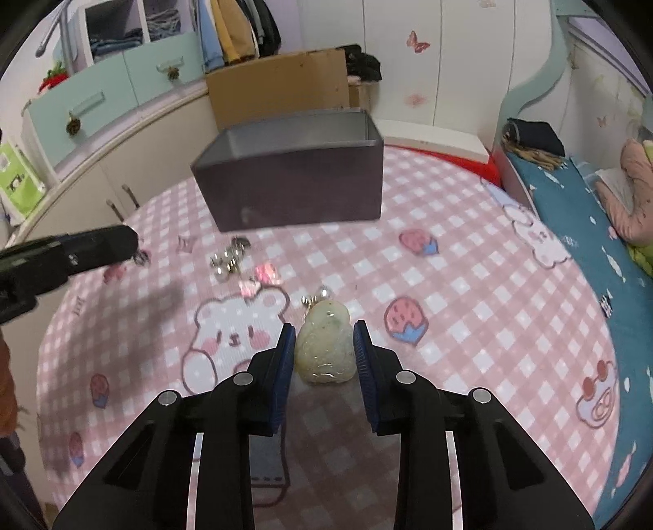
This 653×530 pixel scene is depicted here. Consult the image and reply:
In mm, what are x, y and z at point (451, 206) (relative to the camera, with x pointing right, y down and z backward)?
(117, -59, -203)

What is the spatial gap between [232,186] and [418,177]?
0.595 feet

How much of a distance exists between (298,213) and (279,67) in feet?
2.276

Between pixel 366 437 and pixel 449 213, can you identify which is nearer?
pixel 366 437

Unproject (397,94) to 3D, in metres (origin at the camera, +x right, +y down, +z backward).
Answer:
(0.415, -0.975, -1.093)

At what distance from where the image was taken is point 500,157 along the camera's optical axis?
969 millimetres

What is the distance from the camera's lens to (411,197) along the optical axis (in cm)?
21.6

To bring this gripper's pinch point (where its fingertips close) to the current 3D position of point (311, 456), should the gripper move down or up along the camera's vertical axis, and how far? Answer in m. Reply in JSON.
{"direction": "down", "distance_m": 0.054}

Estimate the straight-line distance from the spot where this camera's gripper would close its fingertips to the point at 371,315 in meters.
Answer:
0.035

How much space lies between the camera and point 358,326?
0.111m

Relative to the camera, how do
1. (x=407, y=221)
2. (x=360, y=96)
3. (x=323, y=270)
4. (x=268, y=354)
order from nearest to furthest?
1. (x=268, y=354)
2. (x=323, y=270)
3. (x=407, y=221)
4. (x=360, y=96)

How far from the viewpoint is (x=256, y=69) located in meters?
0.588

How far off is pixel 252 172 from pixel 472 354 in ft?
0.606

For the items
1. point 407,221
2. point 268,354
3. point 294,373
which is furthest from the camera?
point 407,221

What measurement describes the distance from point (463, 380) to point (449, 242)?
10.5cm

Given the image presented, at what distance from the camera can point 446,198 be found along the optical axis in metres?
0.211

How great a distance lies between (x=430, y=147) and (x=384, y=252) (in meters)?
1.101

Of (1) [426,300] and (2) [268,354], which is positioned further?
(1) [426,300]

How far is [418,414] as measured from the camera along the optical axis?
2.32 inches

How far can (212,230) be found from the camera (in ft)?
0.705

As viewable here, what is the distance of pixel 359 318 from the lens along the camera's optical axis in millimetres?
147

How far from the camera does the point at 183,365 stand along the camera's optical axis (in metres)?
0.135

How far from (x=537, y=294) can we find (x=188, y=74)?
1185 millimetres

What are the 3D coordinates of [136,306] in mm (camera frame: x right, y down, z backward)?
(-155, 29, -168)

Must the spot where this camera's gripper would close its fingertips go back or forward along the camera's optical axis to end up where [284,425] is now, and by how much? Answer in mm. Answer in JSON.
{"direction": "back", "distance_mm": 18}

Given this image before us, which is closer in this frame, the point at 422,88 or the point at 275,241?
the point at 275,241

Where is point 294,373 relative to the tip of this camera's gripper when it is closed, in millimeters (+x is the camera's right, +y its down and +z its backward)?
(-16, 19, 0)
